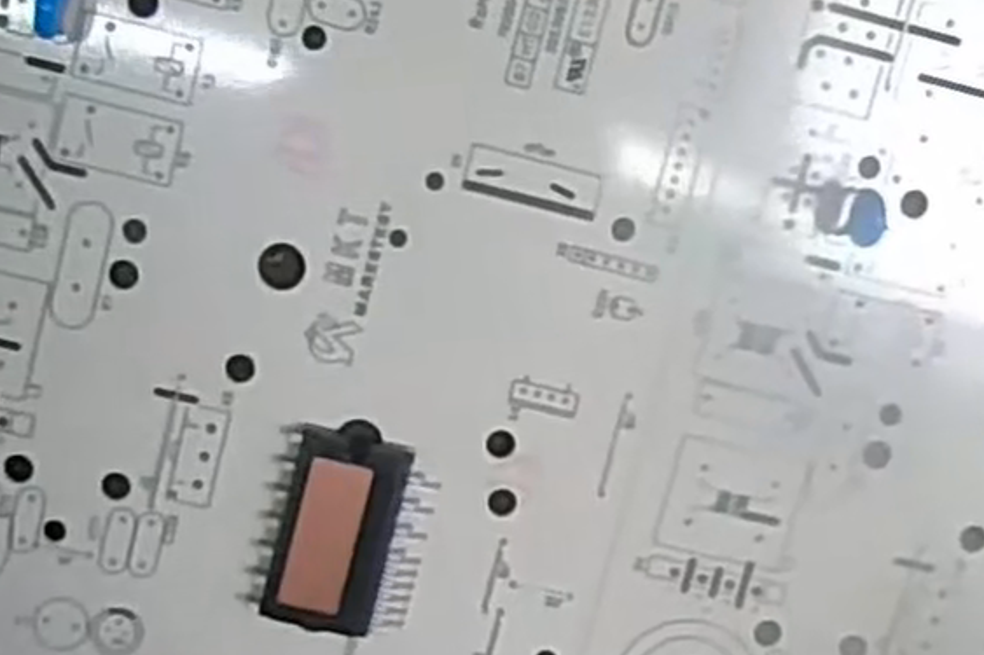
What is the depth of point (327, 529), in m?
0.204
